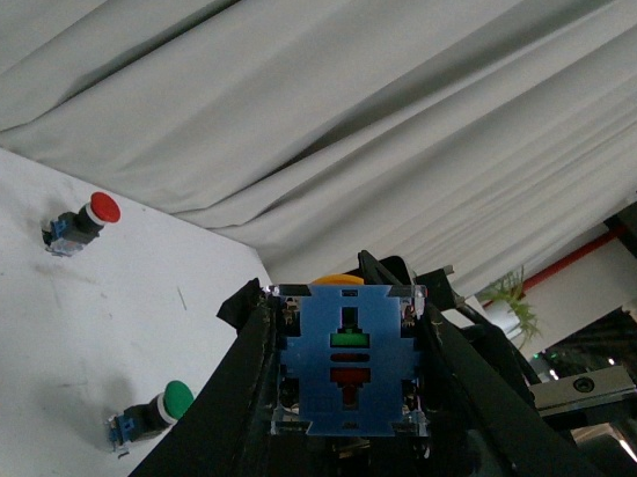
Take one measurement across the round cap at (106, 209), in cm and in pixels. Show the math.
Physical size ≈ 3.7 cm
Opposite edges: (92, 195), (117, 220)
Apparent size = √((117 − 92)² + (220 − 195)²) = 35 px
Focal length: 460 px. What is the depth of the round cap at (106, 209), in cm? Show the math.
Distance = focal length × physical size / apparent size = 460 × 3.7 / 35 = 48.6 cm
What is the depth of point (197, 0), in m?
0.42
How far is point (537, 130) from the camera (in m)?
0.88
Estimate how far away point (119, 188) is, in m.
0.65
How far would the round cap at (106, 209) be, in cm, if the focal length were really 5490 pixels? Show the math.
Distance = focal length × physical size / apparent size = 5490 × 3.7 / 35 = 580.4 cm
